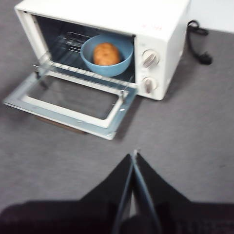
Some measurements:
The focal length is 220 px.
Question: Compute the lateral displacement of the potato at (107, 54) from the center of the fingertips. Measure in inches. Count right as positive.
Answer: -2.4

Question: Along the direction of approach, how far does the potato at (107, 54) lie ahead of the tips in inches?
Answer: 15.4

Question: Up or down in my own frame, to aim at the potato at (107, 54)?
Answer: up

